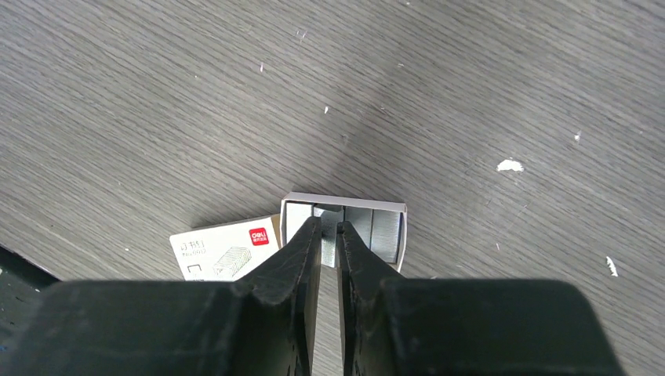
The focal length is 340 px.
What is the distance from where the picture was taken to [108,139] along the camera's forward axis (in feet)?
0.58

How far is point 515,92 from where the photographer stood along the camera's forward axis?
0.14 m

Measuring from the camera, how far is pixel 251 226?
159 mm

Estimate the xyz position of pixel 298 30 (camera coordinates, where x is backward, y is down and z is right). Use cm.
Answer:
(-14.5, -6.9, -1.6)

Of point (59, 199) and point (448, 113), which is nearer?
point (448, 113)

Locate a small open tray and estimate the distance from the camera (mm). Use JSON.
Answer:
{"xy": [343, 201], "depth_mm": 154}

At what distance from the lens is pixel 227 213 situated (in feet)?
0.57

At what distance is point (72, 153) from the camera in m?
0.18

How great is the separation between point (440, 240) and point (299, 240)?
0.08m

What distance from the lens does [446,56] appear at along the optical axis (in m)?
0.14

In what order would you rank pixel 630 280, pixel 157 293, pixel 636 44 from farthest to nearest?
pixel 630 280, pixel 636 44, pixel 157 293

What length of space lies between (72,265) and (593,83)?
0.28 m

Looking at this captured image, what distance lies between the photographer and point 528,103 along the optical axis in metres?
0.14

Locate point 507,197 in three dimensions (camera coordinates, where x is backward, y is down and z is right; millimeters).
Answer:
(-148, 3, 76)

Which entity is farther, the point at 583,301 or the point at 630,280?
the point at 630,280

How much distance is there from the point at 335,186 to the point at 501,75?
8.4cm

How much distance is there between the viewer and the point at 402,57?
141 millimetres

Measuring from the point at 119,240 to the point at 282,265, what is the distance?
149mm
